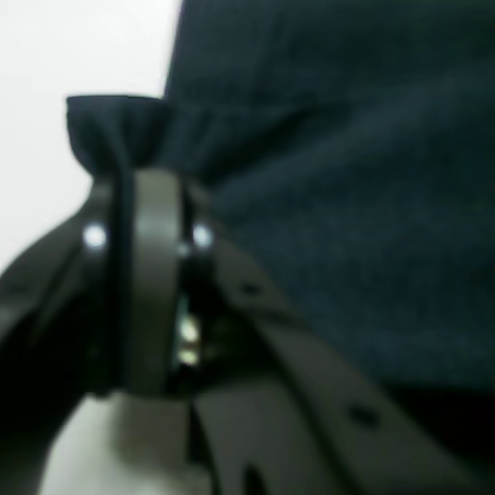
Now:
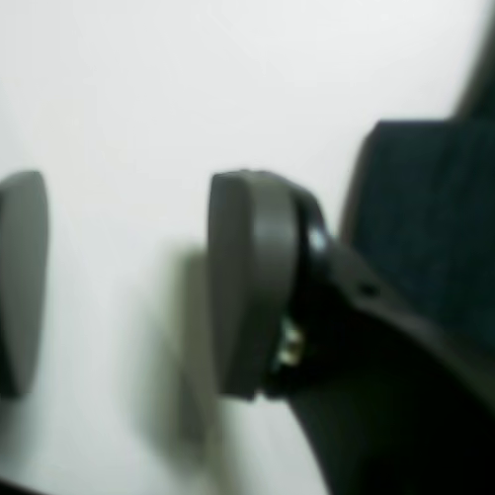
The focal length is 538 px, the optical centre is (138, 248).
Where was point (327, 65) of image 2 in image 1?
hidden
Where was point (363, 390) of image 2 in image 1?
on the gripper
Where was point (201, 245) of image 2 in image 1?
out of view
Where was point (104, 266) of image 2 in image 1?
out of view
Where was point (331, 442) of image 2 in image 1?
on the gripper
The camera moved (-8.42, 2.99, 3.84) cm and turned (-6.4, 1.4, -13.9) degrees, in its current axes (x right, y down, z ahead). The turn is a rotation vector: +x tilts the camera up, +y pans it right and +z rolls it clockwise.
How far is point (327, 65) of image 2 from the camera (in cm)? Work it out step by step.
Same point in image 1: hidden, so can't triangulate
Estimated depth: about 13.5 cm
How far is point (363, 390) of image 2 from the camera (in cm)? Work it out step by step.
Same point in image 1: it moves with the camera, so can't triangulate
Estimated depth: about 7.9 cm
